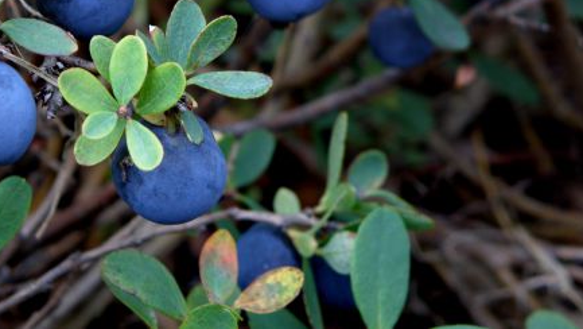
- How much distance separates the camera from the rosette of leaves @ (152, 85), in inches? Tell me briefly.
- Looks like 5.2 inches.
